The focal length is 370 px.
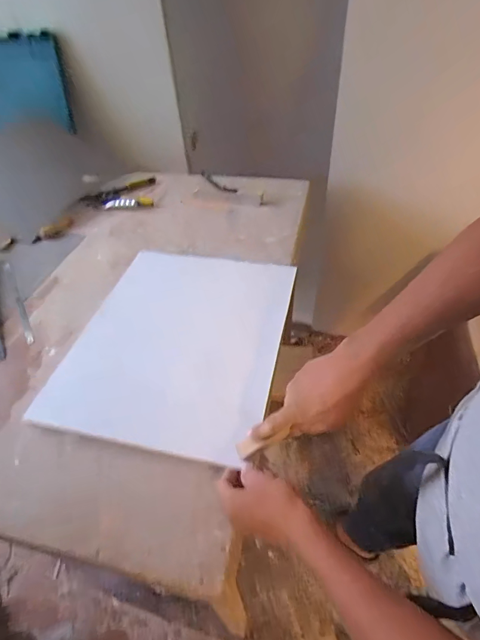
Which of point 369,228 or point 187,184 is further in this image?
point 369,228

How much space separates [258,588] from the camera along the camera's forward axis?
3.610ft

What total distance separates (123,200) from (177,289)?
40.8 centimetres

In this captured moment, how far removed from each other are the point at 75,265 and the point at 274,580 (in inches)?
42.06

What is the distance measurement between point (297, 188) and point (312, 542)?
3.169 feet

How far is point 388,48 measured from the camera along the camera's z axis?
854 millimetres

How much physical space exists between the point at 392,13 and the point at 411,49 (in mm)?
125

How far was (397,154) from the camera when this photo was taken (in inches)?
44.02

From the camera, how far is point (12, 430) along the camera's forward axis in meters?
0.587

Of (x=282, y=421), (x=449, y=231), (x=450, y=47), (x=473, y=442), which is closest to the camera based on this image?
(x=473, y=442)

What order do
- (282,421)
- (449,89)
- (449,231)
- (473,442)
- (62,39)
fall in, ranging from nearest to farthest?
(473,442) → (282,421) → (449,89) → (62,39) → (449,231)

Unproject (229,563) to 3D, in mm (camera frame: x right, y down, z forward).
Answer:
(-13, 304, 460)

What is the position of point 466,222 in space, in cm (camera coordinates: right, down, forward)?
(78.7, -33.9, 127.8)

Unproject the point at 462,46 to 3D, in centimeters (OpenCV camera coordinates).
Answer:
(52.9, -64.9, 87.4)

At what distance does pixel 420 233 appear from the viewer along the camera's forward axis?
1320 mm

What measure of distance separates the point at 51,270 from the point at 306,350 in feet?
2.723

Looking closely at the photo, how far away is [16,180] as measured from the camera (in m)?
1.251

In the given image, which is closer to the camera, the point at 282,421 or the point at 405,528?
the point at 282,421

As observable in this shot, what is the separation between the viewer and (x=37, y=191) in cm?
131.9

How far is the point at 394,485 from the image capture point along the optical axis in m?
1.216

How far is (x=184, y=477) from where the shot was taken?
538 mm

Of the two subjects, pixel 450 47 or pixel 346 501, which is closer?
pixel 450 47

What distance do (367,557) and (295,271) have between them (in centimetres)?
83.5
